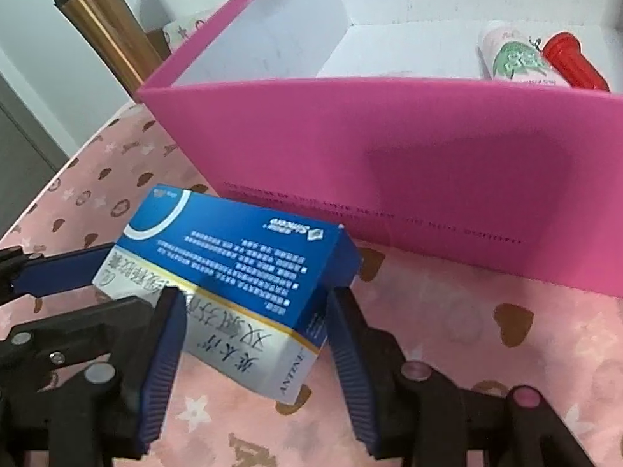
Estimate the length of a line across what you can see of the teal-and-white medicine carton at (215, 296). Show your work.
Real span ≈ 5.8 cm
Edges: (189, 352), (259, 207)
Span in the image = √((259 − 189)² + (352 − 207)²) = 161 px
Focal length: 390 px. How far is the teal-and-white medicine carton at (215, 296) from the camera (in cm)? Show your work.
Distance from the camera = focal length × real span ÷ span in the image = 390 × 5.8 ÷ 161 = 14.0 cm
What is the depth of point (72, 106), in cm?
114.0
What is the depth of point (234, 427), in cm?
16.3
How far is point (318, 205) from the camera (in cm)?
20.2
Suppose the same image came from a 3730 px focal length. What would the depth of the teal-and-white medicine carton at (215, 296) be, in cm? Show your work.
Distance from the camera = focal length × real span ÷ span in the image = 3730 × 5.8 ÷ 161 = 134.4 cm
